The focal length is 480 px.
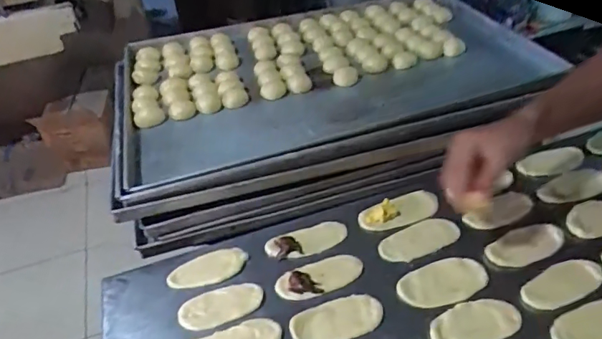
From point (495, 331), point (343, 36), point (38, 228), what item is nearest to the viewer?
point (495, 331)

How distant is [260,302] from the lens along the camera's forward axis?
0.62m

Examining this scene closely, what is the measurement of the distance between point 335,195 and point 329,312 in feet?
0.71

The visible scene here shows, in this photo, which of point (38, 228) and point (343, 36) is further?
point (38, 228)

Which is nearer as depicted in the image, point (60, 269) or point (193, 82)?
point (193, 82)

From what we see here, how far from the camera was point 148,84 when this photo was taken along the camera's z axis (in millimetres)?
890

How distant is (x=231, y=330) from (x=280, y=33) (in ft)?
2.12

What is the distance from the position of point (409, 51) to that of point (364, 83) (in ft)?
0.41

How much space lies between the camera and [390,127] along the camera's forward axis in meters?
0.74

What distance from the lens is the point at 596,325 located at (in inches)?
22.21

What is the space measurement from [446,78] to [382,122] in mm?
235

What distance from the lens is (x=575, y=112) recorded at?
24.19 inches

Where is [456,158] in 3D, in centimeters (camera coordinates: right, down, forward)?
(20.8, -1.5, 64.3)

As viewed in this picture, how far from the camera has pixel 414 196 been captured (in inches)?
28.94

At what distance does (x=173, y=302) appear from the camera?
2.059 ft

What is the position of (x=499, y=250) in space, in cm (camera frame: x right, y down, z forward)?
(26.7, 10.8, 64.6)

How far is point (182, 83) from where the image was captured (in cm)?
85.4

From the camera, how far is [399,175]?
77.9cm

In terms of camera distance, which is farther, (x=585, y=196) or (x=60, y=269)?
(x=60, y=269)

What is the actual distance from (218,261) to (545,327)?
420 mm

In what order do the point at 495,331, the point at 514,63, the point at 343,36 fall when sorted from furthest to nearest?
the point at 343,36
the point at 514,63
the point at 495,331

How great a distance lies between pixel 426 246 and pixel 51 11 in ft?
4.35

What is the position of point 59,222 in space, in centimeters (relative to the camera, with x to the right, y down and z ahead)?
(-89.9, 19.7, 175.0)
